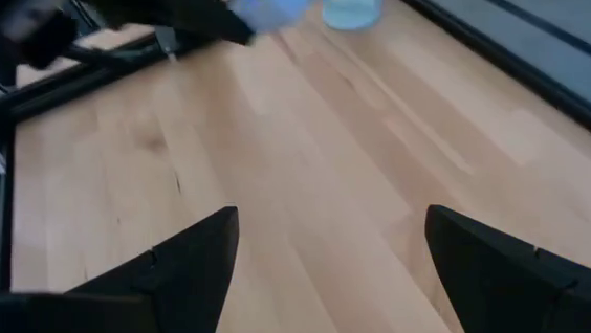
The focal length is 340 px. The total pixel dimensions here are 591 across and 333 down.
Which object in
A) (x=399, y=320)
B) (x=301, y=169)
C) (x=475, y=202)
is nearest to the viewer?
(x=399, y=320)

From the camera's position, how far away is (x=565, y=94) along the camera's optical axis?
42.1cm

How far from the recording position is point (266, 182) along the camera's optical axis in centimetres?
44.6

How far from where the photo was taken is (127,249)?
0.428 meters

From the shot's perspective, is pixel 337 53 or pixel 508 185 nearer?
pixel 508 185

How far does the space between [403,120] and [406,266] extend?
0.201m

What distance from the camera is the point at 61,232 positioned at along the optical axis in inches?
18.06

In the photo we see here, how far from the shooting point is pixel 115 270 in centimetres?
6.7

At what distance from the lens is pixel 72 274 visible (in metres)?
0.421

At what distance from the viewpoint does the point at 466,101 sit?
462 mm

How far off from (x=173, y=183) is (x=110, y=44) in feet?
1.304

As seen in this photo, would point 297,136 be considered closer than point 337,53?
Yes

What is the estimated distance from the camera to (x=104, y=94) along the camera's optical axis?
60.8cm

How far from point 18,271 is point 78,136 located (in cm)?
22.0

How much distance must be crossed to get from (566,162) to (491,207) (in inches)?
4.35

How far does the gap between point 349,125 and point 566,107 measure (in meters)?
0.274

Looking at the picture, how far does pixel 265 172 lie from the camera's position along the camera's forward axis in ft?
1.496

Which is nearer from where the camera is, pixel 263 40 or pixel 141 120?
pixel 141 120

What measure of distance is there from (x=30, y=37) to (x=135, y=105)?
443 millimetres

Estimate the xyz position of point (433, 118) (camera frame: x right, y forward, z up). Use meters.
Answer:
(0.187, 0.456, 0.065)

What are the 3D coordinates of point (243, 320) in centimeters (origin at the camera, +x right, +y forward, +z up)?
(-5.4, 35.7, -16.1)

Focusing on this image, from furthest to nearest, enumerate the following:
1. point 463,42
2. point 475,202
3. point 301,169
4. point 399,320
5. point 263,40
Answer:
point 263,40 → point 463,42 → point 301,169 → point 475,202 → point 399,320

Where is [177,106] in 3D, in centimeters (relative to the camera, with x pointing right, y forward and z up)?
(-19.1, 55.8, 9.8)
